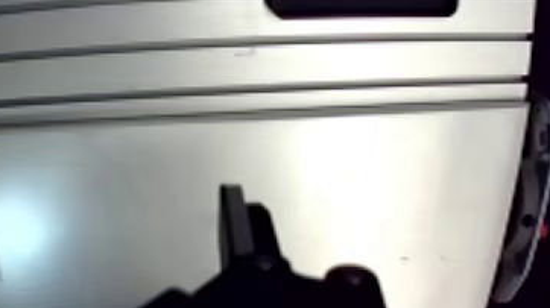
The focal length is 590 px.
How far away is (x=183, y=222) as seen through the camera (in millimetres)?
634

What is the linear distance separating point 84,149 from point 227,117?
5.99 inches

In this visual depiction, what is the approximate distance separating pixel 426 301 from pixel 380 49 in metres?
0.342

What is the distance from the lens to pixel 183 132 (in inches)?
23.31

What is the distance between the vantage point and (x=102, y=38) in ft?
1.805

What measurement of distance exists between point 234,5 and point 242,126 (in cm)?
12.5

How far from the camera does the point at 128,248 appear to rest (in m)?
0.637

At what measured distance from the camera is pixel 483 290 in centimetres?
74.5

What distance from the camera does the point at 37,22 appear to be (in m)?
0.532

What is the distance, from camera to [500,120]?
2.119 feet

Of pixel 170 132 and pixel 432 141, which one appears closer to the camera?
pixel 170 132

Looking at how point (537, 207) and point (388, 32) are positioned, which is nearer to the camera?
point (388, 32)

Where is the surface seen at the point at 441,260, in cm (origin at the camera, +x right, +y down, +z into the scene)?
(21.4, 13.4, 71.2)

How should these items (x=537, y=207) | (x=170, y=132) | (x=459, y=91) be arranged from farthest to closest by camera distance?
(x=537, y=207), (x=459, y=91), (x=170, y=132)

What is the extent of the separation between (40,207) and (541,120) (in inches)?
23.28

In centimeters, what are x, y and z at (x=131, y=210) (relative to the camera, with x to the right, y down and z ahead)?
(-15.5, 6.2, 61.9)

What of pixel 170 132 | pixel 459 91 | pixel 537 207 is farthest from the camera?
pixel 537 207

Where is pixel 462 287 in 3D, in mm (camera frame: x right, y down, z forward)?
(254, 177, 736)

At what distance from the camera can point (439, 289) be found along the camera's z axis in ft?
2.398

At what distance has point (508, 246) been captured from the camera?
72.7cm

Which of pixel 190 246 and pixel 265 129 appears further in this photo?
pixel 190 246

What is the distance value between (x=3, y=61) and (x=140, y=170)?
7.26 inches

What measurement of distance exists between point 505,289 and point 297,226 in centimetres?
32.9
